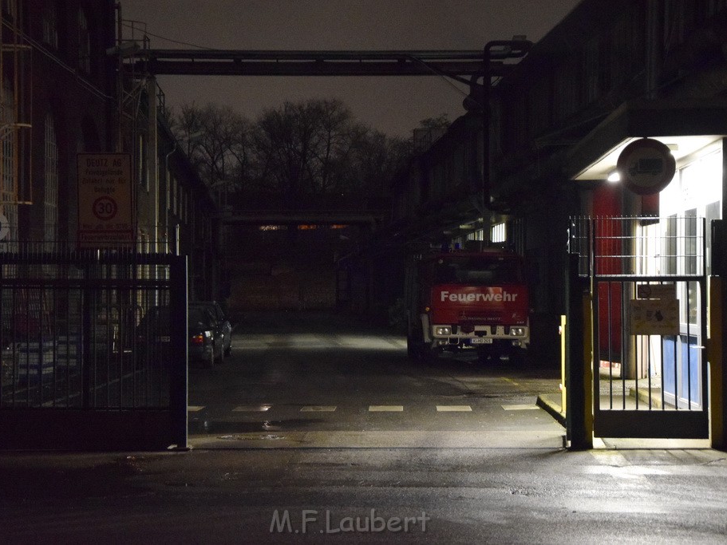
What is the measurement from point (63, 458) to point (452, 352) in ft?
54.6

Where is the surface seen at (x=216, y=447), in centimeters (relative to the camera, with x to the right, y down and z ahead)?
(-166, 198, 1153)

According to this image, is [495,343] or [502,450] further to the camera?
[495,343]

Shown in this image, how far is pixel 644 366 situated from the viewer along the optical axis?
17803mm

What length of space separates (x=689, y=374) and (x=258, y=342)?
25647mm

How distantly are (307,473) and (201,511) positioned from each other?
6.14 feet

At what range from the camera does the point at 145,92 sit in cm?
4023

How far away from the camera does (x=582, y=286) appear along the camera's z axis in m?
11.2

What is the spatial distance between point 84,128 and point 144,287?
23.7 metres

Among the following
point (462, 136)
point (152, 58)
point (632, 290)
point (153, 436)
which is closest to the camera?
point (153, 436)

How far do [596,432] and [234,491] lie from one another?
4288 mm

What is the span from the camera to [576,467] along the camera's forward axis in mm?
10163

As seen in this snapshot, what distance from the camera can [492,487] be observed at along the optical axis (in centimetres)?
917

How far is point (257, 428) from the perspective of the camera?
43.6ft

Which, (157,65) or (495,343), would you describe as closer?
(495,343)

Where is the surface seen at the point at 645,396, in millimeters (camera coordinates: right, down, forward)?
(4056, 1793, 14737)

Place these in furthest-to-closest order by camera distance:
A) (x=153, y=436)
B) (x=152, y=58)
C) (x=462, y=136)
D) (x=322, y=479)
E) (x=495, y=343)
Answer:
(x=462, y=136) > (x=152, y=58) > (x=495, y=343) > (x=153, y=436) > (x=322, y=479)

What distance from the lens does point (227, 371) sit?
2299 cm

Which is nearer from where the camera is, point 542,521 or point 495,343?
point 542,521

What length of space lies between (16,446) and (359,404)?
237 inches

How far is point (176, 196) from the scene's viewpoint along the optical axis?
175ft

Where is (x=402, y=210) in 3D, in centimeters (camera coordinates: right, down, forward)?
(260, -414, 6779)

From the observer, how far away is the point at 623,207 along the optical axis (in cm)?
1794
